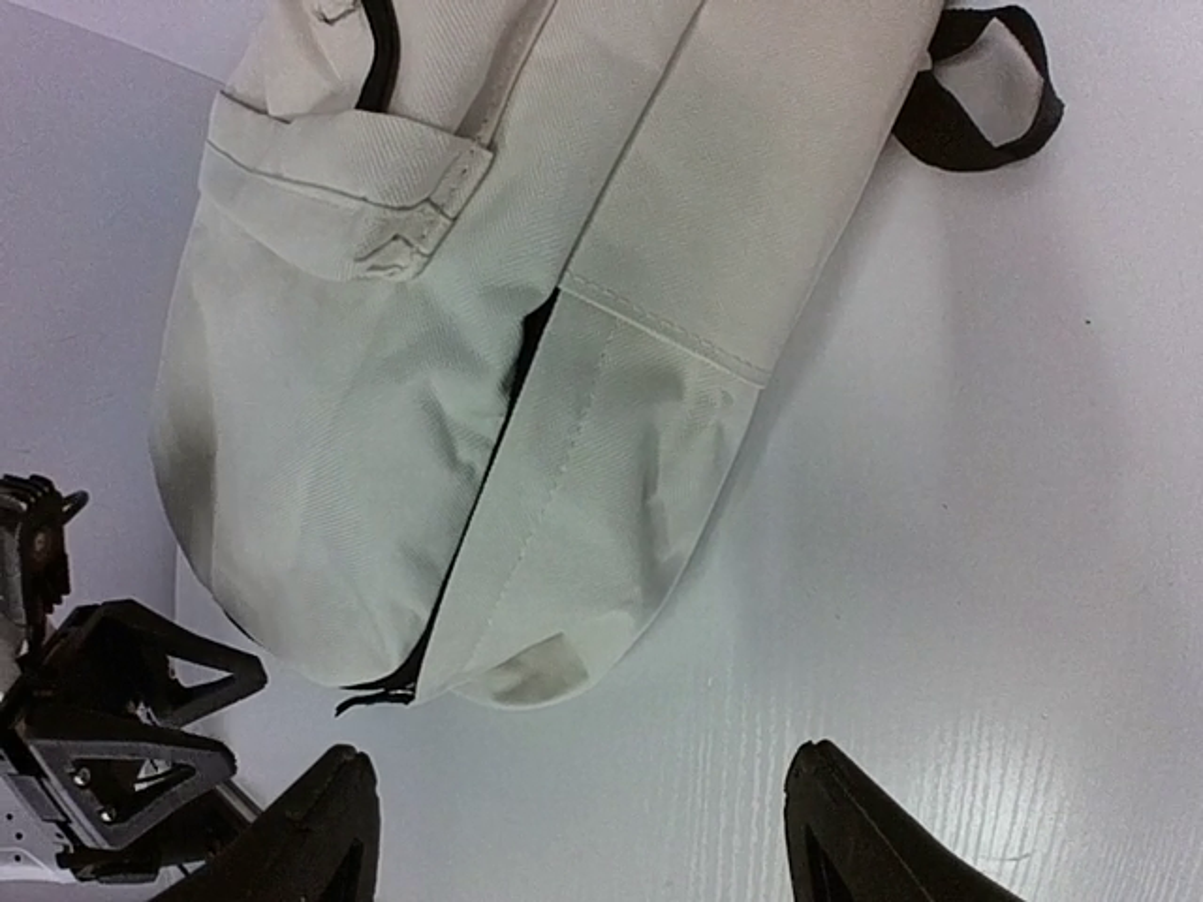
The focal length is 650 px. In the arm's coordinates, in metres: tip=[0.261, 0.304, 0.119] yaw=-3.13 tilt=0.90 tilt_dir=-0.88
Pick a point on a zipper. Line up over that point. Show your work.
Zipper: pixel (399, 686)
Where the gripper would land: (837, 670)
Gap right in the picture ≈ -0.119 m
Gap up in the picture ≈ -0.005 m
Picture right, in the arm's axes = (cos(yaw), sin(yaw)) = (cos(-3.13), sin(-3.13)) = (-1.000, -0.012)
Picture up, in the arm's axes = (-sin(yaw), cos(yaw)) = (0.012, -1.000)
Move = gap right * picture right + gap up * picture up = -0.119 * (-1.000, -0.012) + (-0.005) * (0.012, -1.000) = (0.119, 0.006) m
Goal = tip + move = (0.261, 0.304) + (0.119, 0.006) = (0.380, 0.310) m
Distance to move = sqrt(0.119^2 + 0.006^2) = 0.119 m
Lined up already (within 0.02 m)? 0.119 >= 0.02, so no
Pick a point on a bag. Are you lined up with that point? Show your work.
Bag: pixel (512, 243)
Where the gripper would land: (837, 670)
Gap right in the picture ≈ -0.033 m
Gap up in the picture ≈ 0.106 m
Picture right, in the arm's axes = (cos(yaw), sin(yaw)) = (cos(-3.13), sin(-3.13)) = (-1.000, -0.012)
Picture up, in the arm's axes = (-sin(yaw), cos(yaw)) = (0.012, -1.000)
Move = gap right * picture right + gap up * picture up = -0.033 * (-1.000, -0.012) + 0.106 * (0.012, -1.000) = (0.034, -0.106) m
Goal = tip + move = (0.261, 0.304) + (0.034, -0.106) = (0.295, 0.198) m
Distance to move = sqrt(0.034^2 + (-0.106)^2) = 0.111 m
Lined up (within 0.02 m)? 0.111 >= 0.02, so no
